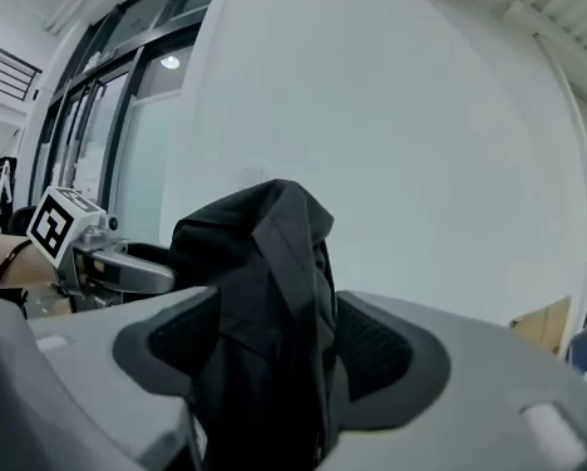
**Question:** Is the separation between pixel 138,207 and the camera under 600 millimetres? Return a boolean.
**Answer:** False

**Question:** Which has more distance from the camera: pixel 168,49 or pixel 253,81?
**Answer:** Pixel 168,49

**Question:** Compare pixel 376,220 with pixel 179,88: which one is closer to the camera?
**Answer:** Pixel 376,220

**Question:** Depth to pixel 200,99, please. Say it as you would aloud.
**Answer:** Five hundred seventy millimetres

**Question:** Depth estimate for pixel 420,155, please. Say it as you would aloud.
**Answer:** Five hundred thirty-three millimetres

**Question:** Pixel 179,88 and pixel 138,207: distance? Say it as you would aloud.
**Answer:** Eight hundred eighty-six millimetres

